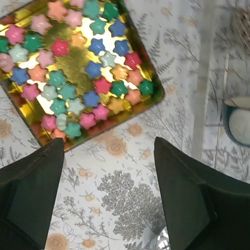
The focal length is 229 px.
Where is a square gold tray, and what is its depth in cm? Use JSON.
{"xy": [71, 61], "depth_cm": 30.4}
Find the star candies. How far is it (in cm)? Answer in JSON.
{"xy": [60, 47], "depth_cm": 29.1}
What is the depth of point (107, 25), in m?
0.292
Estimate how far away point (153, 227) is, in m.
0.402
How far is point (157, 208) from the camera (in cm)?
39.2
